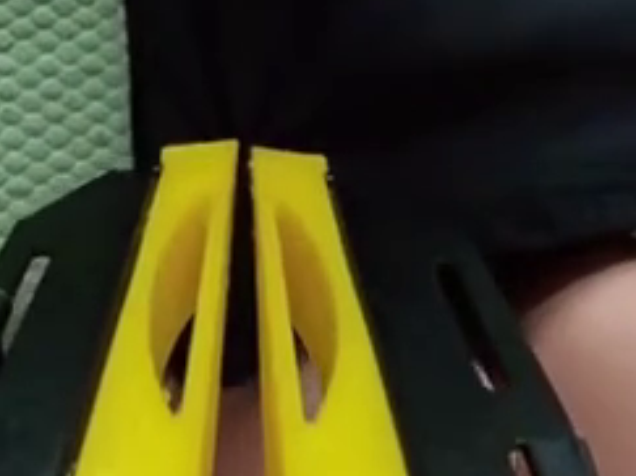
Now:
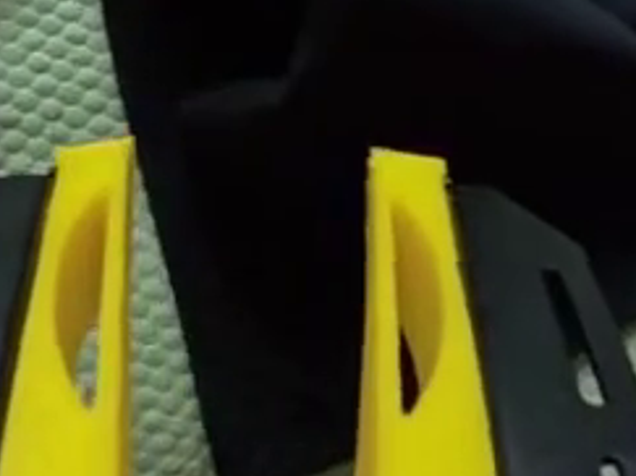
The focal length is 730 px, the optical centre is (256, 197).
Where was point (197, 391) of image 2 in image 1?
out of view
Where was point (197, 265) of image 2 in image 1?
out of view
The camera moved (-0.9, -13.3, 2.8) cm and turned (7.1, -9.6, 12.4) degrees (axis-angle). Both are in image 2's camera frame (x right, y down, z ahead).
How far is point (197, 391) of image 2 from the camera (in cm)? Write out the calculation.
Match in image 1: out of view, so can't triangulate
Depth ≈ 21.4 cm
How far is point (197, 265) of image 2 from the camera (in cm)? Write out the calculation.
Match in image 1: out of view, so can't triangulate
Depth ≈ 21.8 cm
